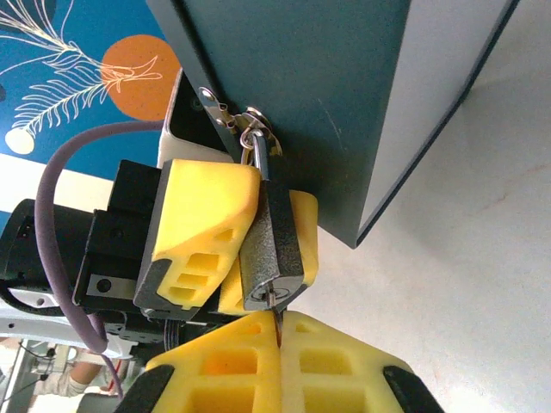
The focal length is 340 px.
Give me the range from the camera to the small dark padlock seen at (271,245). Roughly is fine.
0.09 metres

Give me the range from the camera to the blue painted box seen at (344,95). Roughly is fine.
0.08 metres

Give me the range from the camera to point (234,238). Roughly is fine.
0.10 metres

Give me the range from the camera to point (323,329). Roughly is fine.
0.08 metres

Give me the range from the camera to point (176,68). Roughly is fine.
0.67 metres

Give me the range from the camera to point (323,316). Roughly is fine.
0.29 metres

